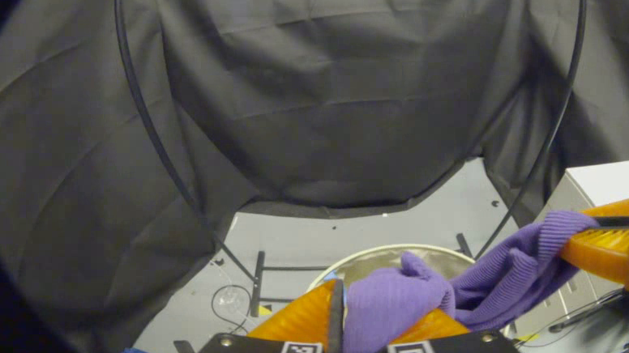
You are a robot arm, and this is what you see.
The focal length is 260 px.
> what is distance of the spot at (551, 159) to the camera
885 millimeters
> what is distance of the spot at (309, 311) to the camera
96 millimeters
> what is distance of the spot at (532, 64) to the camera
637 millimeters
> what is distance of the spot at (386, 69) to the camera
706 millimeters
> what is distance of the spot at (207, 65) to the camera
770 millimeters
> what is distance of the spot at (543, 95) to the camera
682 millimeters
